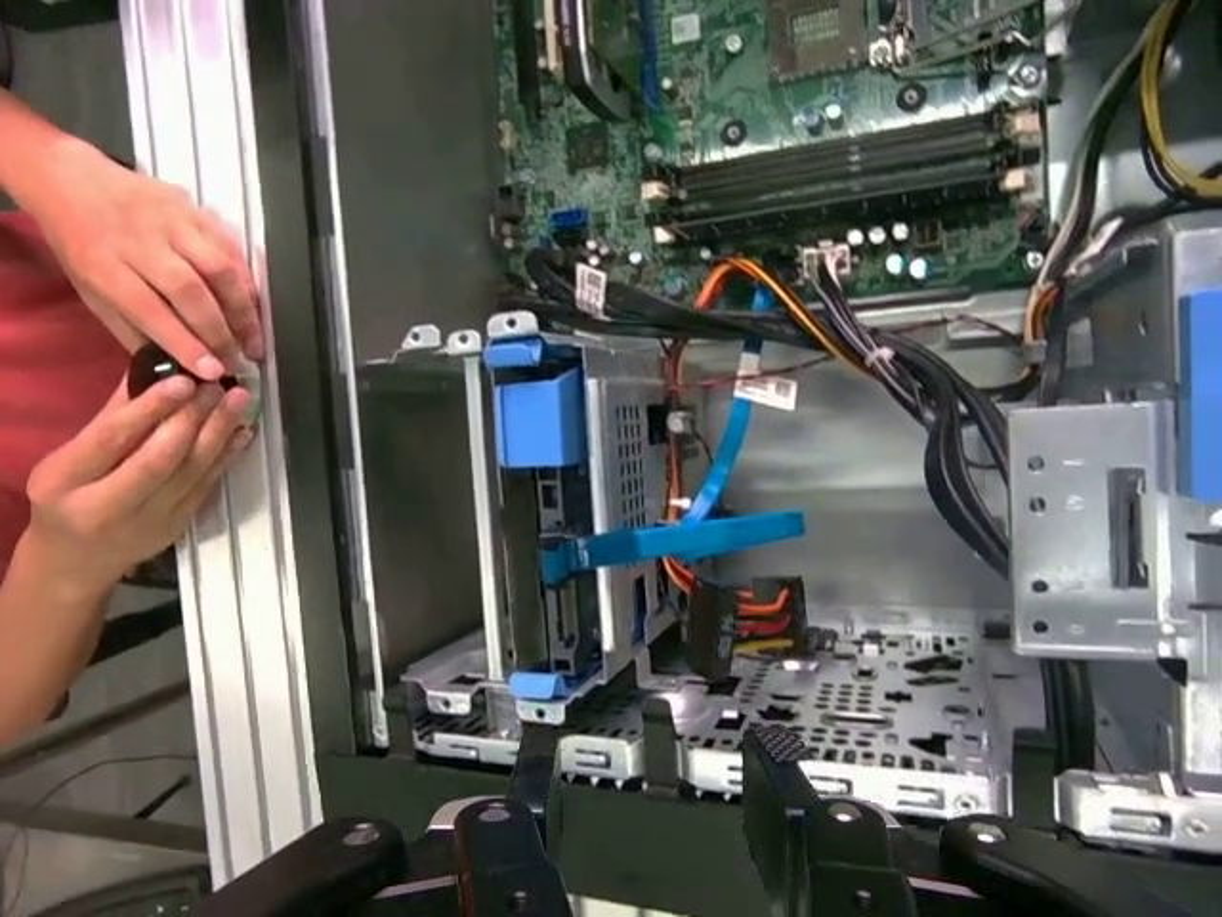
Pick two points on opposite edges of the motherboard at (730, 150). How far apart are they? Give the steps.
Actual size ≈ 24.7 cm
Edges: (501, 150), (1043, 150)
Apparent size = 1043 − 501 = 542 px
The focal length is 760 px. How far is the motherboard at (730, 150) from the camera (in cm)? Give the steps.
Depth = focal length × actual size ÷ apparent size = 760 × 24.7 ÷ 542 = 34.6 cm
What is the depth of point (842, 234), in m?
0.328
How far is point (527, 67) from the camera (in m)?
0.375
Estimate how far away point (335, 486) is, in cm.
25.2
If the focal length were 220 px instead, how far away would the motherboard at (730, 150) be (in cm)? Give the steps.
Depth = focal length × actual size ÷ apparent size = 220 × 24.7 ÷ 542 = 10.0 cm
